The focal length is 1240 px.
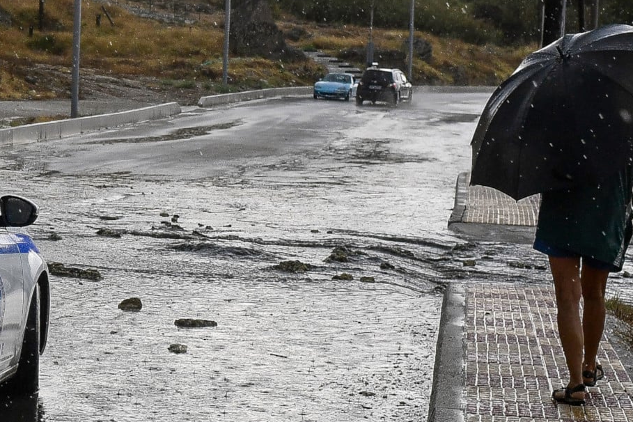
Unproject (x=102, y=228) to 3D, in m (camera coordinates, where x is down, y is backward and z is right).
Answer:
(0.18, -12.43, -2.14)

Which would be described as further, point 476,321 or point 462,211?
point 462,211

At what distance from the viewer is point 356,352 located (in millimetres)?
7437

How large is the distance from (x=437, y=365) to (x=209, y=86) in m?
45.3

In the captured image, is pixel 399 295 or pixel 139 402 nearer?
pixel 139 402

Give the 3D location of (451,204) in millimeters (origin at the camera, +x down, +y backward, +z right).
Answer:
(-86, -16133, 1757)

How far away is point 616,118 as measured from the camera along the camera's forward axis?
5.75m

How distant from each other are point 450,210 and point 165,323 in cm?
782

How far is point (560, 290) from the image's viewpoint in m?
6.00

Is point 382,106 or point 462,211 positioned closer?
point 462,211

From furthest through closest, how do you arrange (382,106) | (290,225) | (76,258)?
(382,106) > (290,225) > (76,258)

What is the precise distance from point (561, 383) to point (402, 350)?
4.47 ft

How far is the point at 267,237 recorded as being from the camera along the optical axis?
12.3 metres

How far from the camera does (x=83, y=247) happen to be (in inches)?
443

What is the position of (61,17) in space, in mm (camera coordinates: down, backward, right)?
(-11098, -71339, -14635)

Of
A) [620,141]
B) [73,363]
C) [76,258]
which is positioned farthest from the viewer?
[76,258]

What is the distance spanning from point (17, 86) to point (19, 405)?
38.5 m

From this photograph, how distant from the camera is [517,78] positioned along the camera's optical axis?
5.98 m

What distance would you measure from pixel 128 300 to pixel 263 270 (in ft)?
6.48

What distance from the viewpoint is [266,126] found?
32.0 meters

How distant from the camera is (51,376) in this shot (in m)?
6.68

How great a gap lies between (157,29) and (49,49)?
1195cm

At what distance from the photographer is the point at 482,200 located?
1631cm
